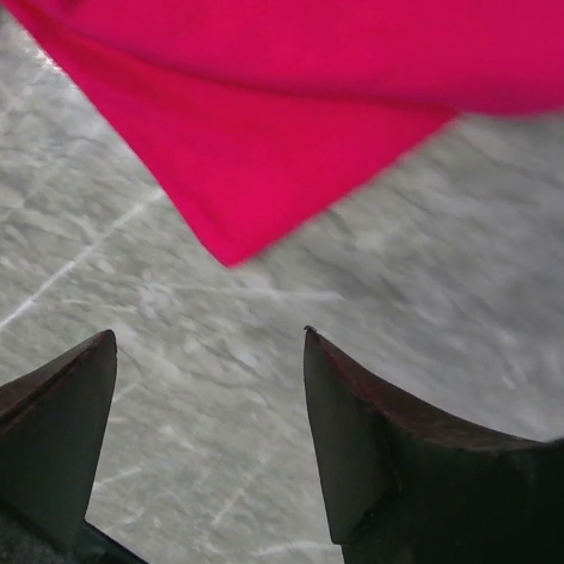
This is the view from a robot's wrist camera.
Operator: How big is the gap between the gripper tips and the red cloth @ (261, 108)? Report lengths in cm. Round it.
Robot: Approximately 10 cm
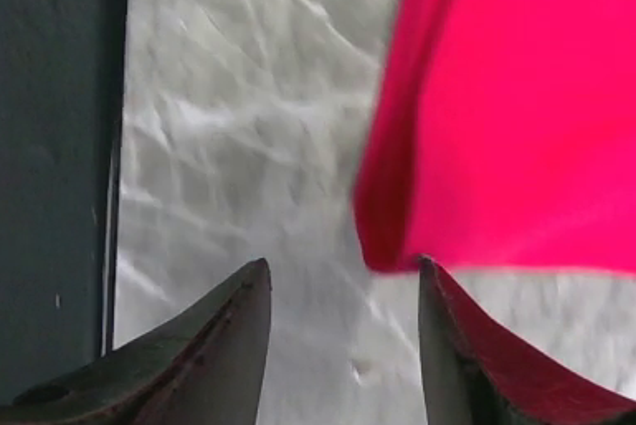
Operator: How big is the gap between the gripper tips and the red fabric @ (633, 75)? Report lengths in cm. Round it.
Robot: Approximately 9 cm
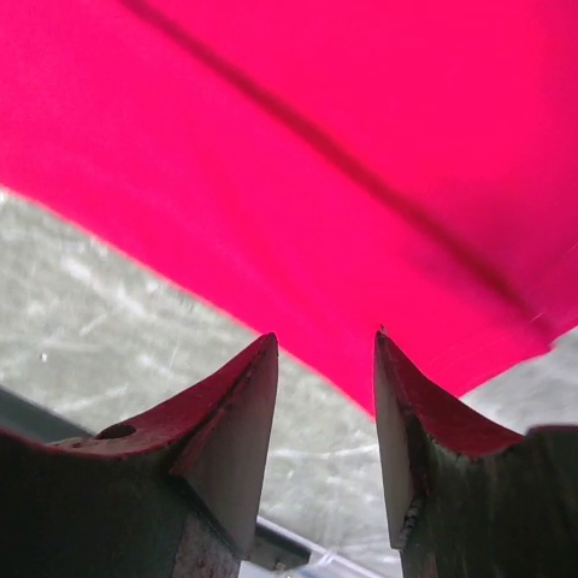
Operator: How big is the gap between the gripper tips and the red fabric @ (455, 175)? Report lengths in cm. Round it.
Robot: Approximately 7 cm
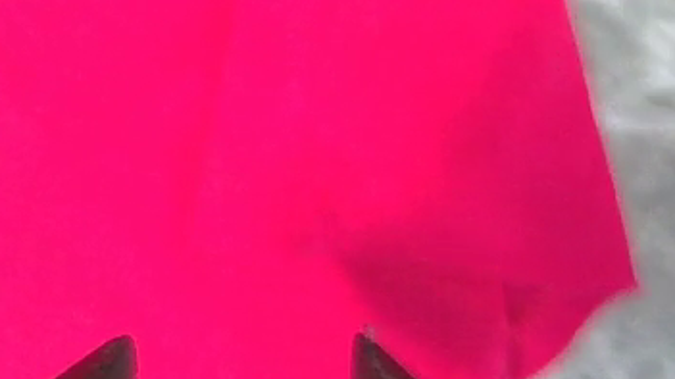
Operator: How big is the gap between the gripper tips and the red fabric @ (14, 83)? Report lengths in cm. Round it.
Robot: Approximately 10 cm
